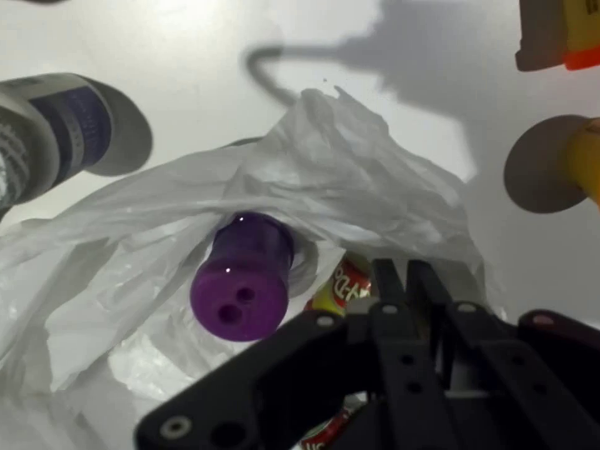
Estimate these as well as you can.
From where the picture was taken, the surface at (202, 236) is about 23 cm away.
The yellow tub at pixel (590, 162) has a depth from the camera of 20 cm.
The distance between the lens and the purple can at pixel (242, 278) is 20 cm.
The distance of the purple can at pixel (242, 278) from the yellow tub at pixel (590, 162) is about 17 cm.
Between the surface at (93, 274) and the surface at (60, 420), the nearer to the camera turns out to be the surface at (93, 274).
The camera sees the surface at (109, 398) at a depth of 30 cm.
